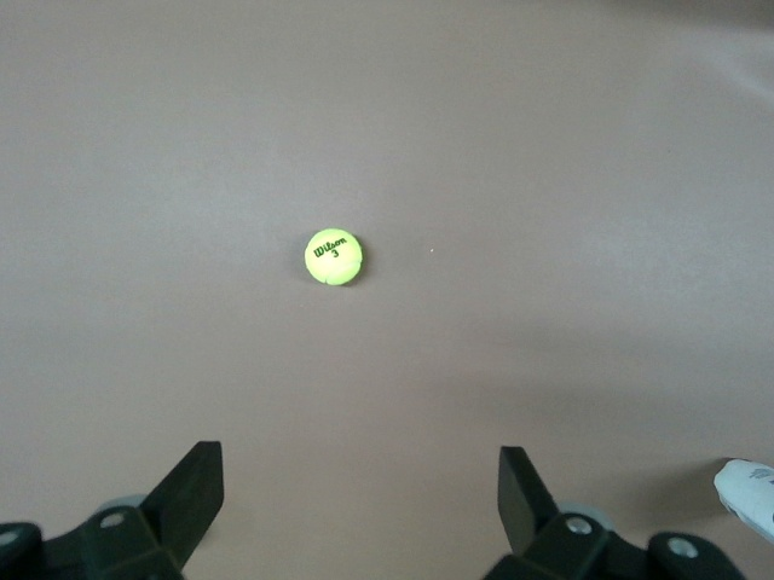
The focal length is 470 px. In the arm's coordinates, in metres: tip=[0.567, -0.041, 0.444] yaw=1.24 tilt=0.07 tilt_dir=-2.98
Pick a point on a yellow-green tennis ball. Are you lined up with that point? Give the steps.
Yellow-green tennis ball: pixel (334, 253)
Going straight down, the gripper lands at: (395, 334)
Offset right in the image ≈ -0.068 m
Offset up in the image ≈ 0.103 m
Image right, in the arm's axes = (cos(yaw), sin(yaw)) = (cos(1.24), sin(1.24)) = (0.325, 0.946)
Image up, in the arm's axes = (-sin(yaw), cos(yaw)) = (-0.946, 0.325)
Move = offset right * image right + offset up * image up = -0.068 * (0.325, 0.946) + 0.103 * (-0.946, 0.325) = (-0.120, -0.031) m
Goal = tip + move = (0.567, -0.041) + (-0.120, -0.031) = (0.447, -0.072) m
Length of the move = sqrt((-0.120)^2 + (-0.031)^2) = 0.124 m
Lined up (within 0.02 m)? 0.124 >= 0.02, so no
